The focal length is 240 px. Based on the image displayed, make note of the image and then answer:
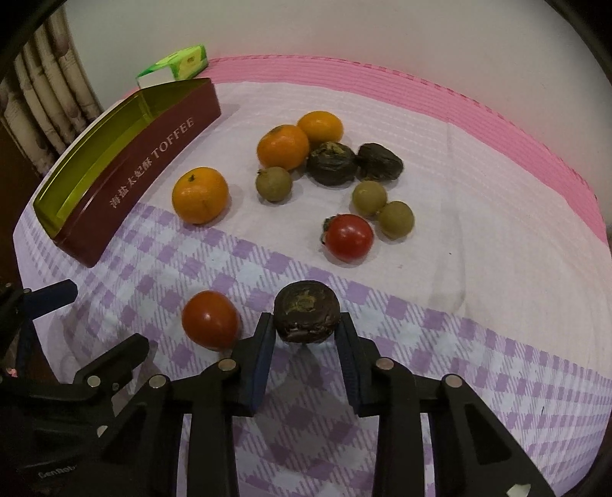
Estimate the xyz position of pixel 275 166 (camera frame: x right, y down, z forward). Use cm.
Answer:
(-2.2, -6.8, 16.1)

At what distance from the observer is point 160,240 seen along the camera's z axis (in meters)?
0.154

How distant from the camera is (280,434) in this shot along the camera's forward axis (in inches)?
4.01

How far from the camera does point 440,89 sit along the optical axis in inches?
10.82

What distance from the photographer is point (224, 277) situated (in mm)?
142

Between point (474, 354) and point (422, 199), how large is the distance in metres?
0.123

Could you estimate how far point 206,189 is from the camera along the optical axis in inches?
5.51

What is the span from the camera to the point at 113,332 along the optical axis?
122 mm

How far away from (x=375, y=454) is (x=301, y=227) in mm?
150

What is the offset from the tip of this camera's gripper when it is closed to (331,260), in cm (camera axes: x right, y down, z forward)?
(1.5, -3.6, 1.7)

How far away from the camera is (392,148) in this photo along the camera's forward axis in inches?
7.69

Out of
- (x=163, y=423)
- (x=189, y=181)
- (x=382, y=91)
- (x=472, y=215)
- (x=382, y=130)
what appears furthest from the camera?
(x=382, y=91)

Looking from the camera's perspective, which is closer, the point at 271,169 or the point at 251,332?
the point at 251,332

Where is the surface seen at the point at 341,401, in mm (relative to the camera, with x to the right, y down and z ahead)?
(19, 76, 109)

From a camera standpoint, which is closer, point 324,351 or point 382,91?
point 324,351

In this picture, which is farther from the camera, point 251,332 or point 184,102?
point 184,102

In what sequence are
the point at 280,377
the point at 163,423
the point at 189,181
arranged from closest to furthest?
the point at 163,423 < the point at 280,377 < the point at 189,181

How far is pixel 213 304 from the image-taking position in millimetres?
110

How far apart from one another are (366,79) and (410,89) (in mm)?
71

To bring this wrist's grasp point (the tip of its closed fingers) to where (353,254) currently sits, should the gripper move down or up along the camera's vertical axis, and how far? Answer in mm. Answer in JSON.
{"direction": "up", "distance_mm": 40}

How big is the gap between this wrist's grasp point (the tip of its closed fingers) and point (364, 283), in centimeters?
4.2

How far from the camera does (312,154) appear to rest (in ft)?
0.542

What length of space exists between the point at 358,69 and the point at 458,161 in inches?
10.03

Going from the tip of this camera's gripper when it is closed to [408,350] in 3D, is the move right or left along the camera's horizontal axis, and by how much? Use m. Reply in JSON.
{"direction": "right", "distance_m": 0.058}

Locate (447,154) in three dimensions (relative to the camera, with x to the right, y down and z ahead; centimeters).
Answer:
(14.9, -11.1, 19.6)

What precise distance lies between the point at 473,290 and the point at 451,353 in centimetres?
4.9

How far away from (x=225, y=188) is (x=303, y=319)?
106mm
